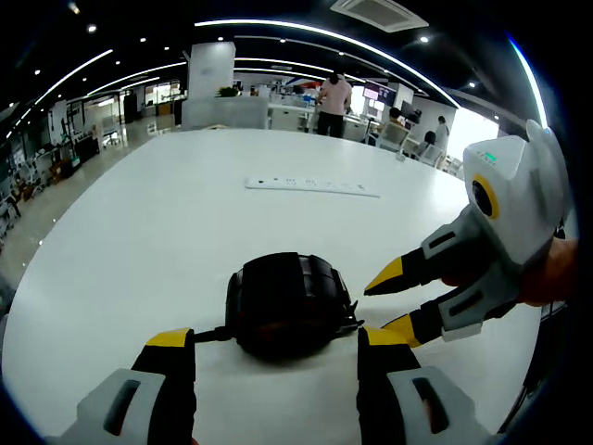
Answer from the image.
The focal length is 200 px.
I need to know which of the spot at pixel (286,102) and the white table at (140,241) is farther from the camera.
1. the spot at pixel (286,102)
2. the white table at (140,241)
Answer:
1.
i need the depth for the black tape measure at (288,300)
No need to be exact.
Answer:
0.1 m
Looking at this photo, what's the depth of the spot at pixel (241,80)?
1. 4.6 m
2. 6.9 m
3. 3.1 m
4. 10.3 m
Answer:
1.
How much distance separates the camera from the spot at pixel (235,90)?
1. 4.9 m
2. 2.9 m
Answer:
2.
